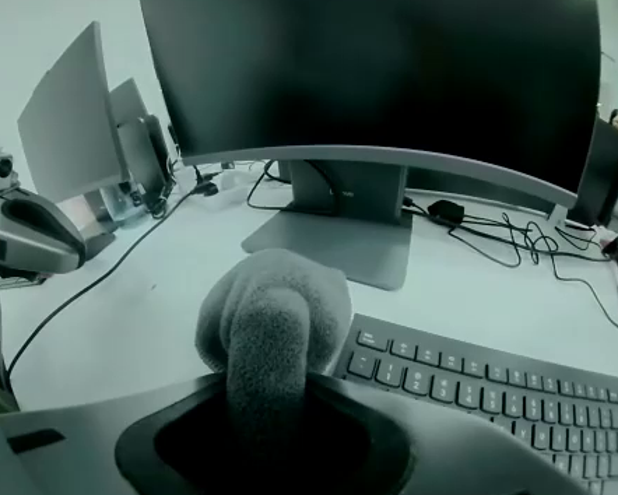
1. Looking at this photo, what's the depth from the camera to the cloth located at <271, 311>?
9.1 centimetres.
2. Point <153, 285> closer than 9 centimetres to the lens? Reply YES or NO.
NO.
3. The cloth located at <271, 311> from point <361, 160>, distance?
19.5 centimetres.
